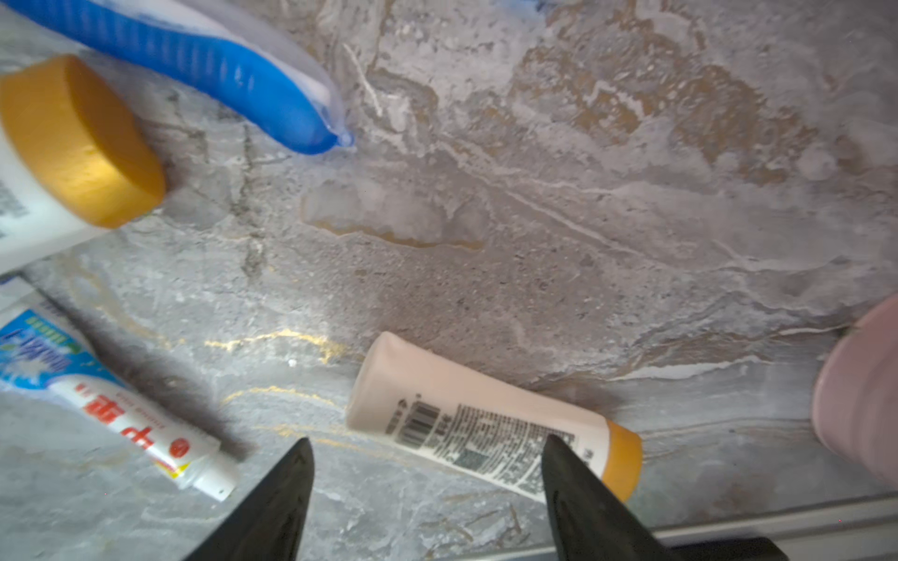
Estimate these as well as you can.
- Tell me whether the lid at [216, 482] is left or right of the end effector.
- left
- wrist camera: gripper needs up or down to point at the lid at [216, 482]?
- down
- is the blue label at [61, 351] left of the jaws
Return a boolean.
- true
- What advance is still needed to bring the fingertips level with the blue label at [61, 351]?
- 25 mm
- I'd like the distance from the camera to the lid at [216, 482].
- 129 mm
